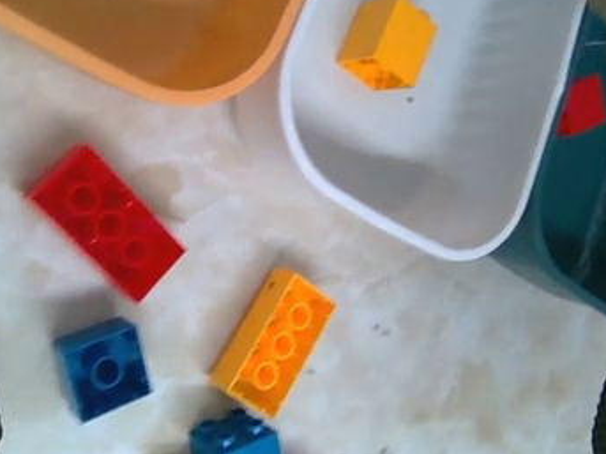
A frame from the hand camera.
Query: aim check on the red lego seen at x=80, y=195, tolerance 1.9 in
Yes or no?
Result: no
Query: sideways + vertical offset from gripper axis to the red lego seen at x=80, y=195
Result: 3.4 in left, 2.7 in down
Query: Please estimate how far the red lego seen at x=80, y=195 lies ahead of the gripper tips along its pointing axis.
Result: 6.9 in
